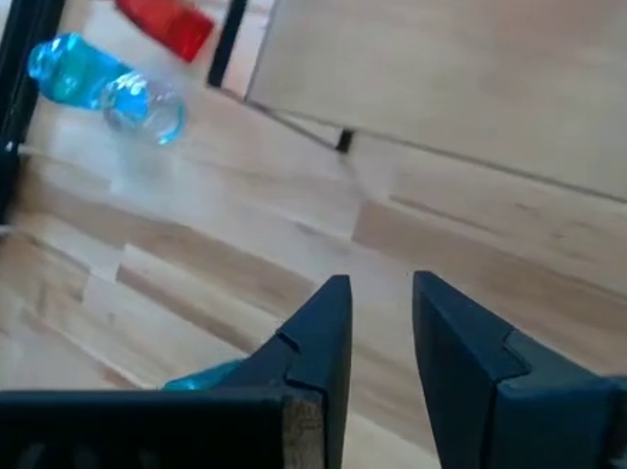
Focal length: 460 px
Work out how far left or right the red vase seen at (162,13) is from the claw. left 17.9 cm
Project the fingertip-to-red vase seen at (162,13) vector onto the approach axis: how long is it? 38.1 cm
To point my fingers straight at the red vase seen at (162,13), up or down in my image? up
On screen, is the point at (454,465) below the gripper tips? yes
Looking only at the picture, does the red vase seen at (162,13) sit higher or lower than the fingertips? higher
